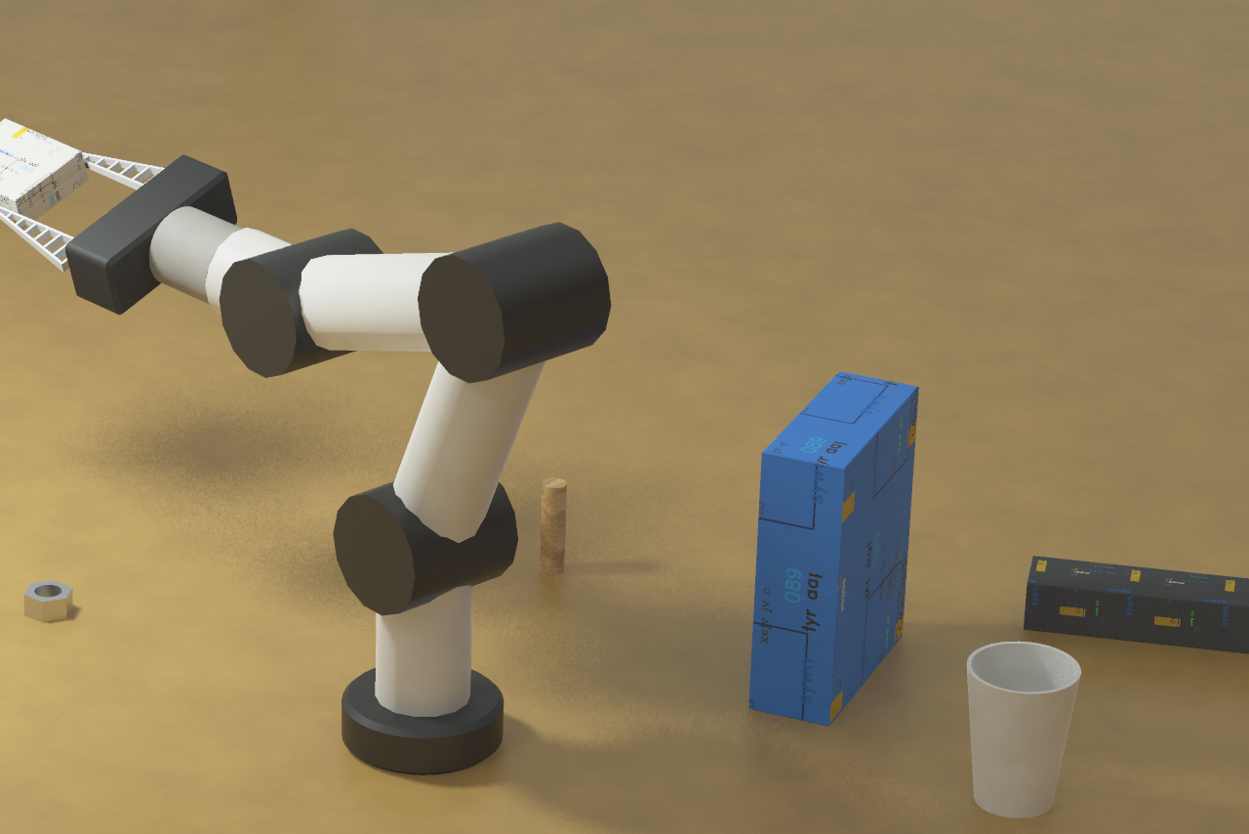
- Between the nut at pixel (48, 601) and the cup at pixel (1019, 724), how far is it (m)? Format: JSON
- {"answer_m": 0.74}
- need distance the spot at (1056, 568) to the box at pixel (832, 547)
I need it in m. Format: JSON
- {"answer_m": 0.28}
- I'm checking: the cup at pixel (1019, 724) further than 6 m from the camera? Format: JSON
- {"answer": false}
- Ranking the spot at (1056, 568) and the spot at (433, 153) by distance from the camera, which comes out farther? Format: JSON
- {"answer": "spot at (433, 153)"}
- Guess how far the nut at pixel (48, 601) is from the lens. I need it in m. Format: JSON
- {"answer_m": 3.27}
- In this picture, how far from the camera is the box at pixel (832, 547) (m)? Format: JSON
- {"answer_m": 3.12}
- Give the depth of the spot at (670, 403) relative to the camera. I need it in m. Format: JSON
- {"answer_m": 3.68}
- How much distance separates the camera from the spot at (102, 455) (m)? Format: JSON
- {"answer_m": 3.55}
